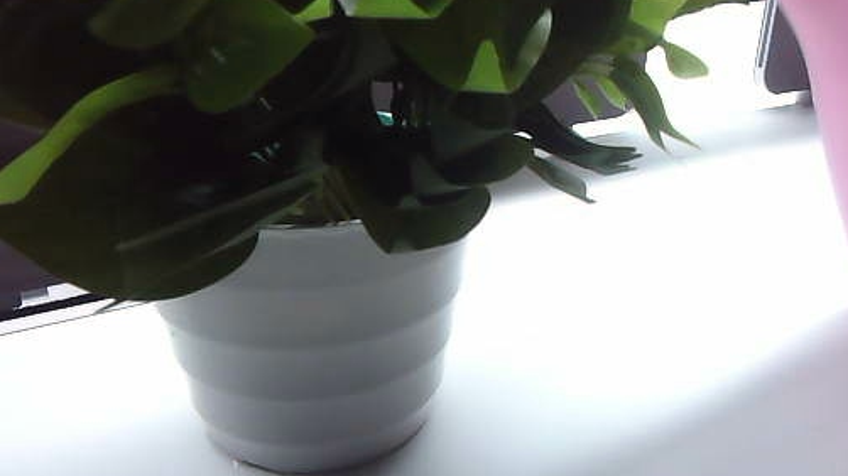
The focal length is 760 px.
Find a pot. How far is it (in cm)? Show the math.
Pixel: (309, 355)
Endpoints: (165, 320), (441, 369)
Size in the image = √((441 − 165)² + (369 − 320)²) = 280 px
Real size ≈ 12.3 cm
Distance from the camera = focal length × real size ÷ size in the image = 760 × 12.3 ÷ 280 = 33.4 cm
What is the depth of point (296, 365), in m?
0.313
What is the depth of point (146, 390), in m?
0.410
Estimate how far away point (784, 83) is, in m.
0.970
